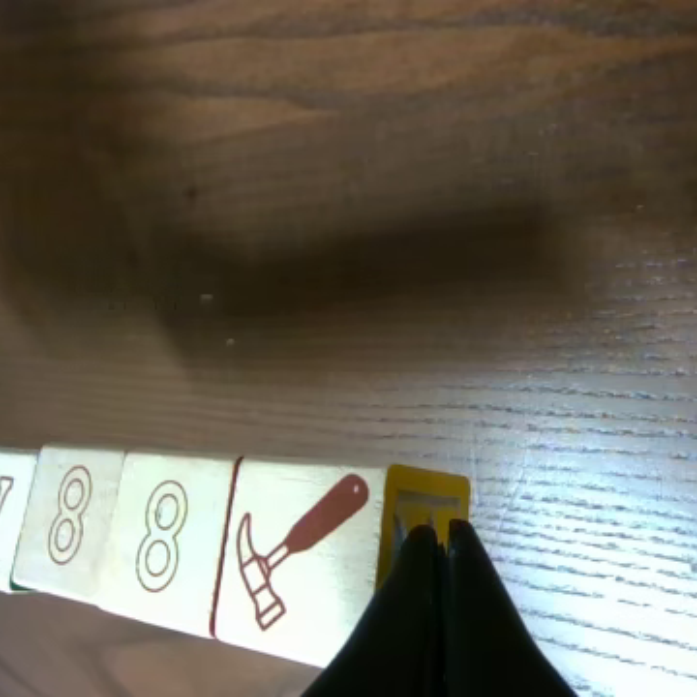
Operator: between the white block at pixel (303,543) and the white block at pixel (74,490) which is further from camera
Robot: The white block at pixel (74,490).
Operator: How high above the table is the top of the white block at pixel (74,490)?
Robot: About 8.7 centimeters.
